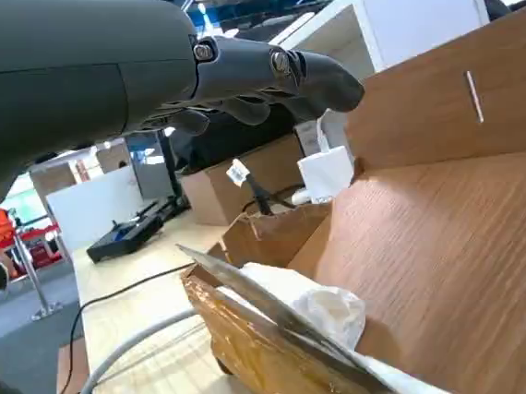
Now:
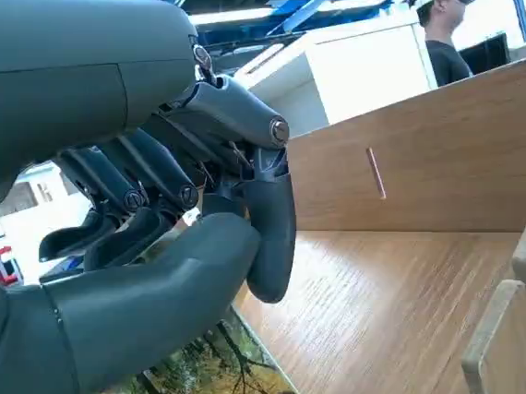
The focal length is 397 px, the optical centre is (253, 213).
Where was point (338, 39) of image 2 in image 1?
out of view
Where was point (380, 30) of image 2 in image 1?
out of view
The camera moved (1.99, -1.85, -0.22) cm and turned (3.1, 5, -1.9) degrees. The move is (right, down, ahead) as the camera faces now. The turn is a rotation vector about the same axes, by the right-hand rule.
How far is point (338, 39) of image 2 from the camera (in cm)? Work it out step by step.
In image 1: out of view, so can't triangulate
Estimated depth ≈ 47.2 cm
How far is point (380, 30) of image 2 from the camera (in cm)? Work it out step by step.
In image 1: out of view, so can't triangulate
Estimated depth ≈ 50.6 cm
